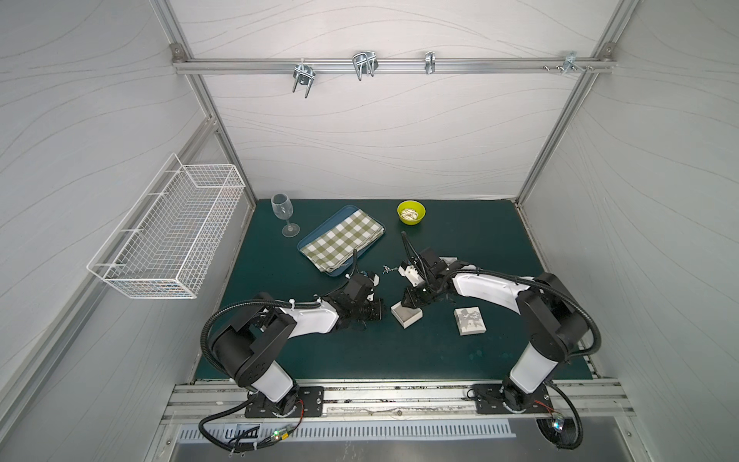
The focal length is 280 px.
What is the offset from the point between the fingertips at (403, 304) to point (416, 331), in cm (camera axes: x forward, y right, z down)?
-2.5, 3.6, 7.9
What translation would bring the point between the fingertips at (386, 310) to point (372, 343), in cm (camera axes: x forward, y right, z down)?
-5.2, -4.4, 8.5
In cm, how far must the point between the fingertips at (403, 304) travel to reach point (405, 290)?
11.4
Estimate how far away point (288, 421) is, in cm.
72.0
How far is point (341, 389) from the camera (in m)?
0.785
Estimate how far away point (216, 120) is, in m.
0.945
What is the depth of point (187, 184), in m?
0.790
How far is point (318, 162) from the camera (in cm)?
110.3
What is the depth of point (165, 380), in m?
0.744
